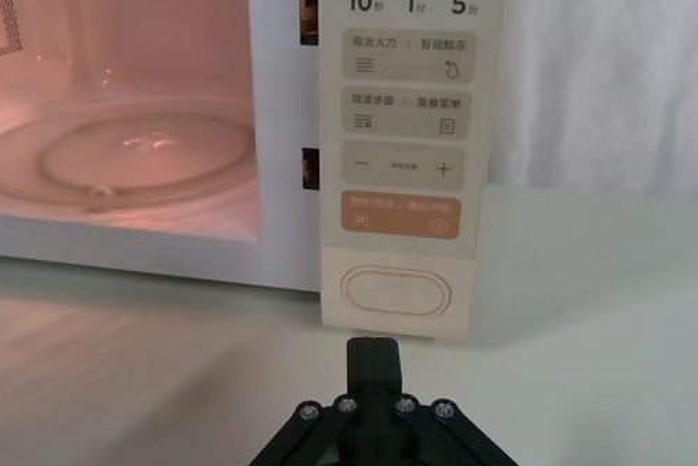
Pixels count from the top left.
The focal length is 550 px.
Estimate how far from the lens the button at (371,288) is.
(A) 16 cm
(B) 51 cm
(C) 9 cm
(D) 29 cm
D
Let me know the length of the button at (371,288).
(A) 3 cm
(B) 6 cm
B
